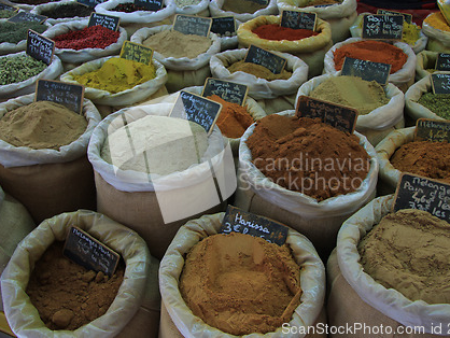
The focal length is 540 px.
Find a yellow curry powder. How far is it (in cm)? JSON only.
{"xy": [117, 75], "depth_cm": 156.6}
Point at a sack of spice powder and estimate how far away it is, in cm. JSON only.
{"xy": [155, 187], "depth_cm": 110.3}
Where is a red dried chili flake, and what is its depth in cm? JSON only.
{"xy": [87, 38], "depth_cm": 179.0}
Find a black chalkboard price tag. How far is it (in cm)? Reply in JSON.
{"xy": [435, 198], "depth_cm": 107.0}
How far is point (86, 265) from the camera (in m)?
1.127
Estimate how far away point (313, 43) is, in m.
1.720
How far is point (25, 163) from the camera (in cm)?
124.9
